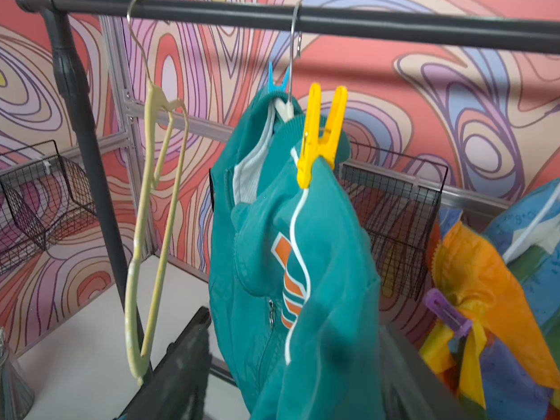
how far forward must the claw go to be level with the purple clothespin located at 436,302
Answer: Approx. 7.1 cm.
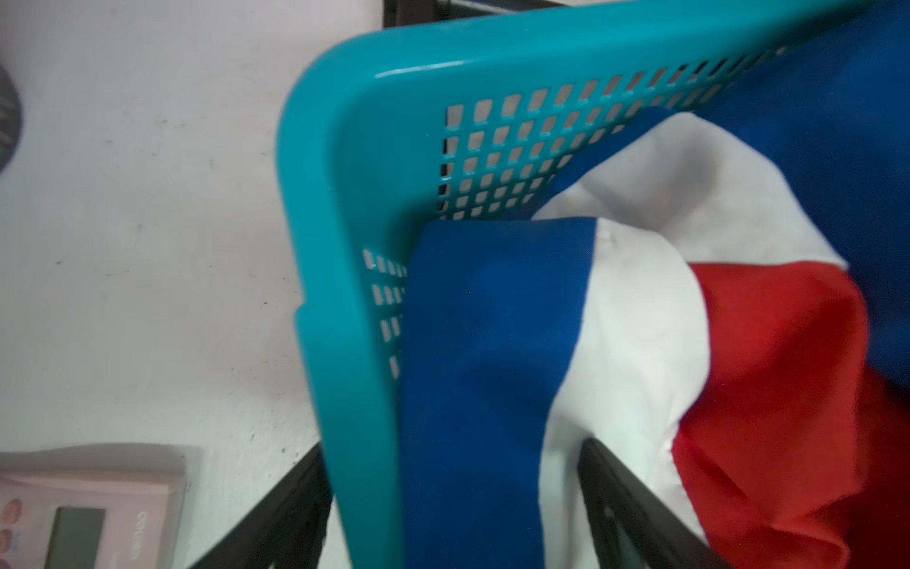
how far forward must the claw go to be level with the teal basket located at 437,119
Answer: Approx. 5.1 cm.
